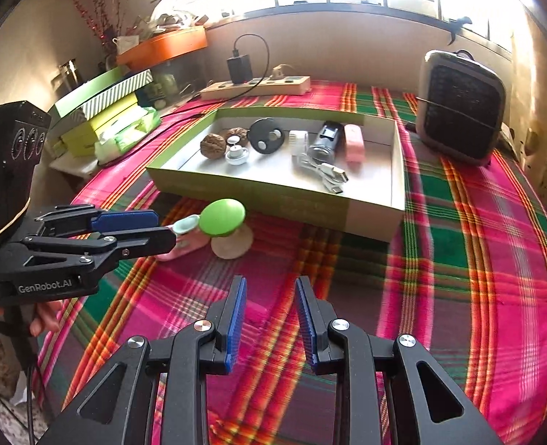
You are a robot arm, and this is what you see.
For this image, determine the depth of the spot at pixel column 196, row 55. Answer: 0.492 meters.
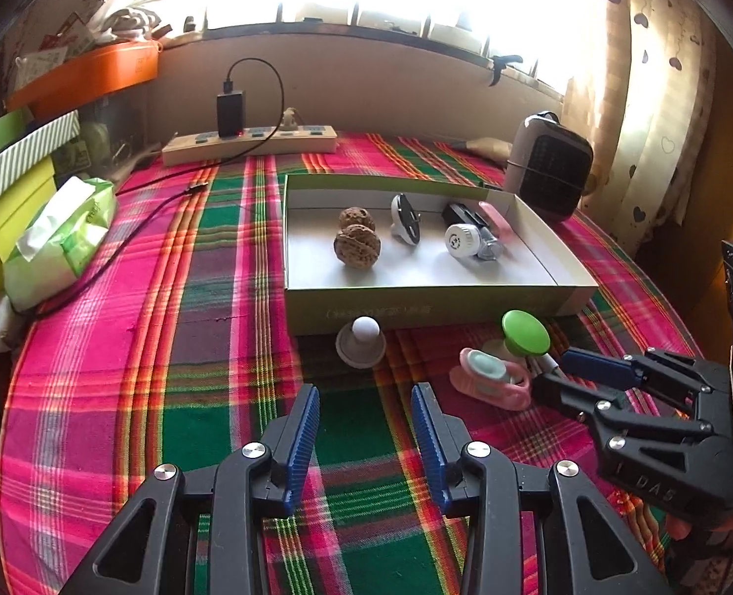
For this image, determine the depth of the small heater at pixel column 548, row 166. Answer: 0.301 meters.
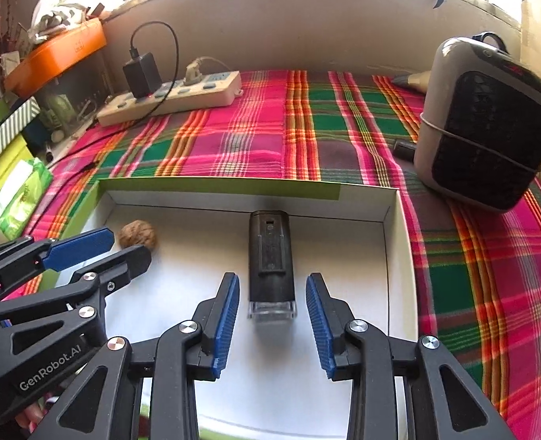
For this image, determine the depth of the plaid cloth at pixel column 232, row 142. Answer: 0.236 meters.
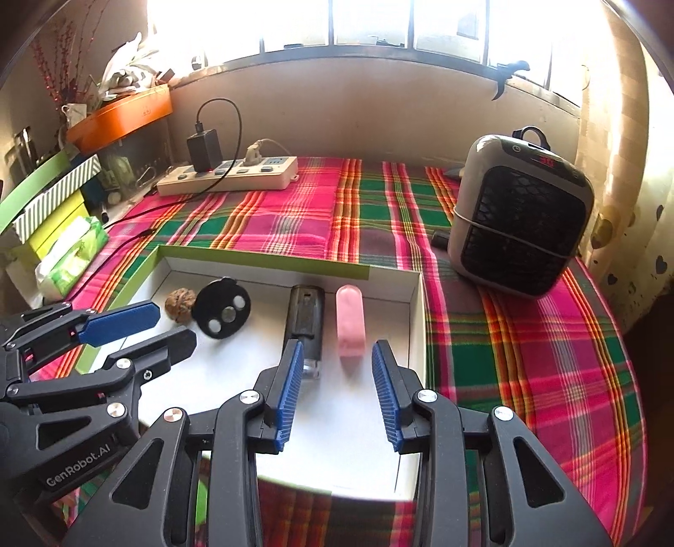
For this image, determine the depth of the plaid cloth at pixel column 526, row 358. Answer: 0.160 meters.
